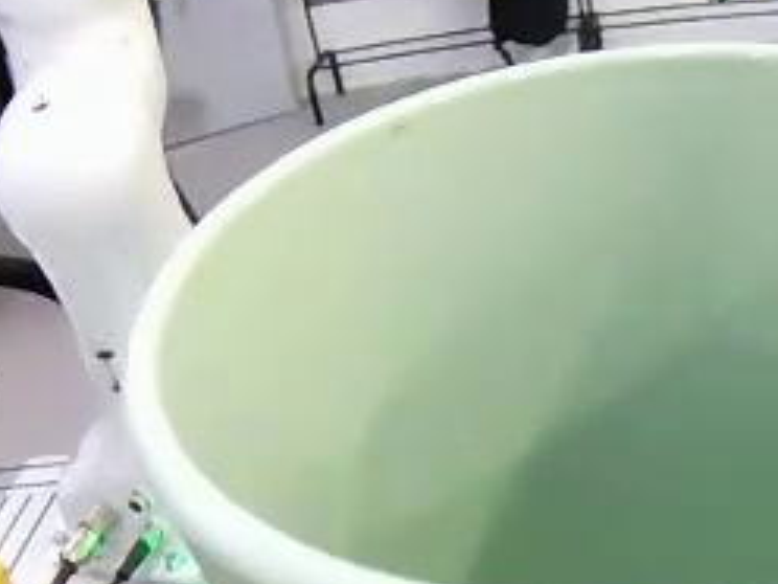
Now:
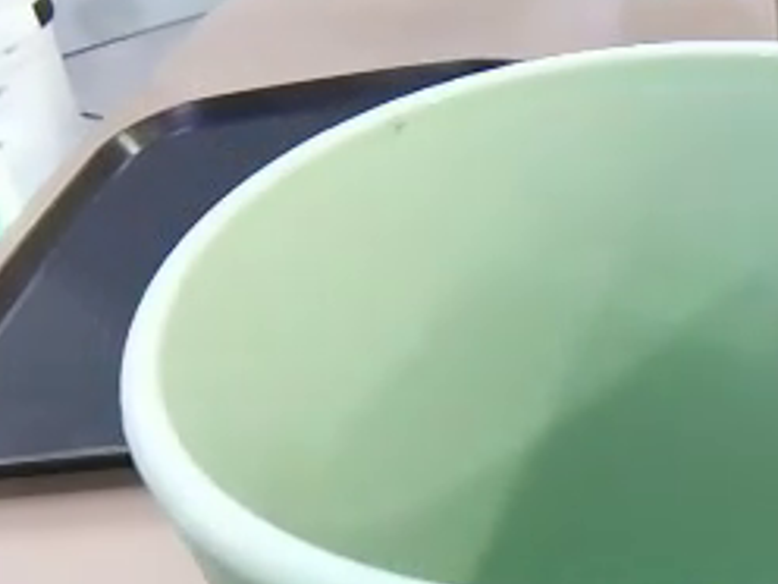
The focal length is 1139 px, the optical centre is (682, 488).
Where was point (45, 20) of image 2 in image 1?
hidden
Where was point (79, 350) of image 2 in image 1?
out of view
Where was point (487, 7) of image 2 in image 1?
hidden
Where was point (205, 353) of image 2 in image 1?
on the gripper
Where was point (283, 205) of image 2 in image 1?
on the gripper
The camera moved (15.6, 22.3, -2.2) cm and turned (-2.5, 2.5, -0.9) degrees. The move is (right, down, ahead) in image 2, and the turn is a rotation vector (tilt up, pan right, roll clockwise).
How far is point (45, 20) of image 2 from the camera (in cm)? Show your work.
In image 1: hidden, so can't triangulate
Depth by eye ≈ 77.8 cm
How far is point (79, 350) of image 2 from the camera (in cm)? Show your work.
In image 1: out of view, so can't triangulate
Depth by eye ≈ 42.5 cm
